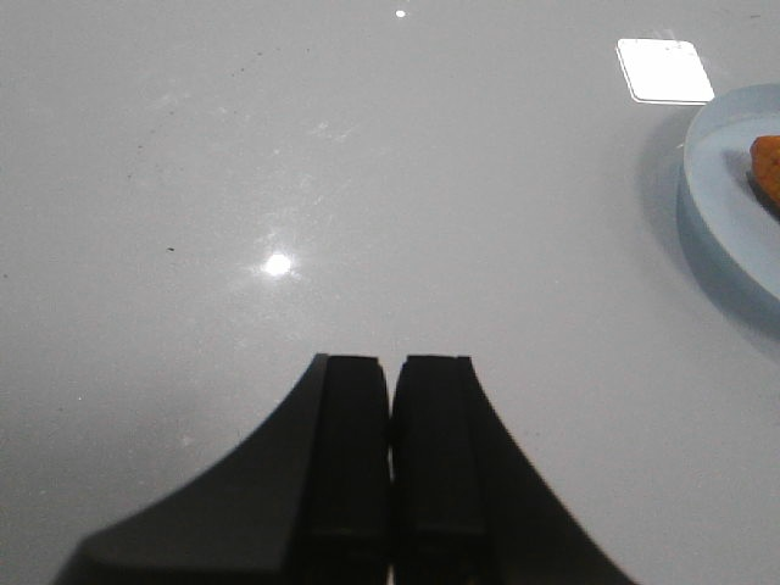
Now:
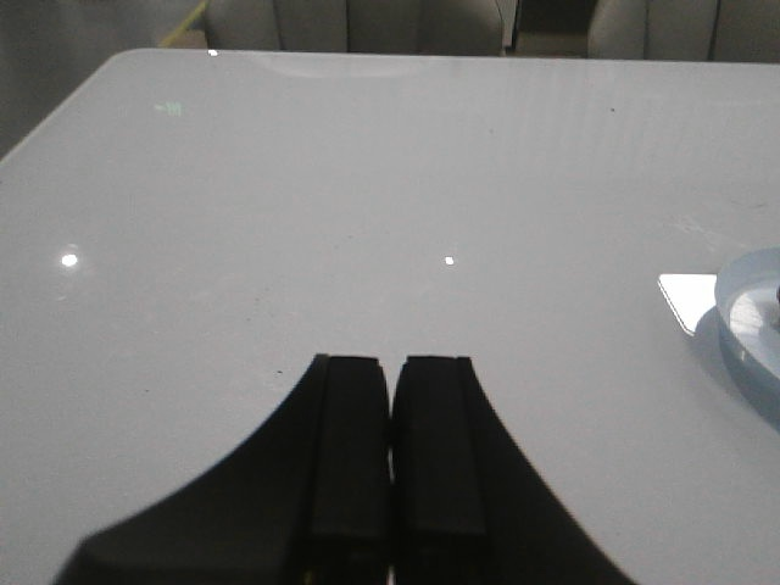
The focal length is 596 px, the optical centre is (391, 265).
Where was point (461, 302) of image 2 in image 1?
[394, 151]
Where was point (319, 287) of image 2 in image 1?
[222, 126]
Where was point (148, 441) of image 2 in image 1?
[15, 340]
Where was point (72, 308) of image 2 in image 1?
out of view
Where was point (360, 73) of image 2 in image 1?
out of view
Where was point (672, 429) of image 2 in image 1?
[611, 312]
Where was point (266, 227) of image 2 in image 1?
[150, 33]
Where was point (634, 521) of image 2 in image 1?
[558, 419]
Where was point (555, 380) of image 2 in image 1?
[493, 254]
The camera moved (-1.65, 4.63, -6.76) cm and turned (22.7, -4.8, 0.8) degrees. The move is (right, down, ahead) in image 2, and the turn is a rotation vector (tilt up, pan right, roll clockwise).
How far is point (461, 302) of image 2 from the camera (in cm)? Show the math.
Match in image 1: (394, 151)
Lens distortion: small
Without the rotation = (394, 151) rotated by (-22.7, 4.8, -0.8) degrees = (445, 390)
Shift in y = 390 − 302 = 88 px
Pixels from centre = 390 − 265 = 125 px
Depth = (focal length × move down − pixels from centre × move ahead) / shift = (596 × 4.63 − 125 × (-6.76)) / 88 = (2759.48 − (-845)) / 88 = 3604.48 / 88 = 41.0 cm
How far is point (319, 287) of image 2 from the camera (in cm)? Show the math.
Match in image 1: (222, 126)
Lens distortion: small
Without the rotation = (222, 126) rotated by (-22.7, 4.8, -0.8) degrees = (277, 368)
Shift in y = 368 − 287 = 81 px
Pixels from centre = 368 − 265 = 103 px
Depth = (focal length × move down − pixels from centre × move ahead) / shift = (596 × 4.63 − 103 × (-6.76)) / 81 = (2759.48 − (-696.28)) / 81 = 3455.76 / 81 = 42.7 cm
